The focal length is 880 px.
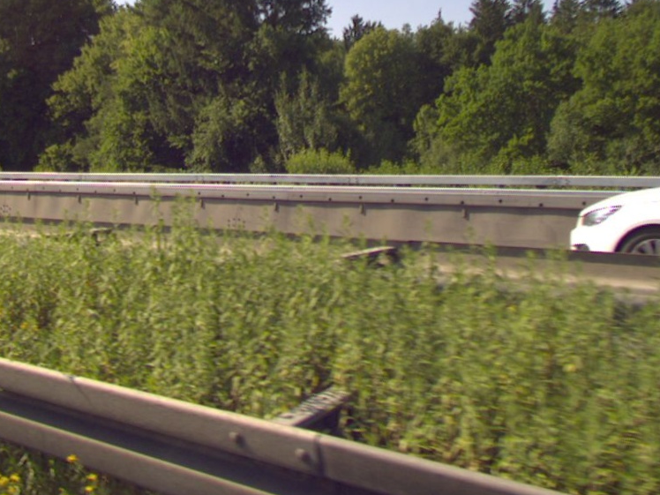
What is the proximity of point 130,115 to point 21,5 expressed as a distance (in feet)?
80.0

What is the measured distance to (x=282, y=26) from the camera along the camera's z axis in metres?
37.4

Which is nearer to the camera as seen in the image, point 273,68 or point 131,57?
point 273,68

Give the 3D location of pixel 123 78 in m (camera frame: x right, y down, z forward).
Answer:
(-10.94, -8.67, 45.25)

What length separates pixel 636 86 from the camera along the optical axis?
75026 millimetres

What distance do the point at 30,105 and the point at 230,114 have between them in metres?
26.2

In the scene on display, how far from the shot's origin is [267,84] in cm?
3833

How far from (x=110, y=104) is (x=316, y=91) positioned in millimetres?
16111

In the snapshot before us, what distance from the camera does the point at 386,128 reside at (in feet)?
117

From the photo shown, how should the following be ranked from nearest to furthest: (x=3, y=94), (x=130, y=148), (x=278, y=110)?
(x=278, y=110) → (x=130, y=148) → (x=3, y=94)

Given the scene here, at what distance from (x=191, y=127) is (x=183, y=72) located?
8.40ft

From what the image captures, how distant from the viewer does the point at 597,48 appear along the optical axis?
3063 inches

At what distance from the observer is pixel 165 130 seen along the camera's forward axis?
38559 millimetres

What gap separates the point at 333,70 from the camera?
3828cm

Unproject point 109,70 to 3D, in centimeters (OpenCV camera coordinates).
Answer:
(-1344, -1046, 5199)

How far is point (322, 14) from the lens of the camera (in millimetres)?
41559

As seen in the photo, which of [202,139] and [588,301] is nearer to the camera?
[588,301]

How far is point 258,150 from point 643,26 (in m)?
50.5

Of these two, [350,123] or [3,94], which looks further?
[3,94]

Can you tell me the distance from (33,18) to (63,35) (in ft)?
8.37

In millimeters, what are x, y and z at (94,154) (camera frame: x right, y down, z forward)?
(-12812, -4812, 46456)

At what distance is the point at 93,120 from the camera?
51003 millimetres

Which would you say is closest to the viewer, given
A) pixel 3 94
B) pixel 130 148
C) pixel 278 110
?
pixel 278 110
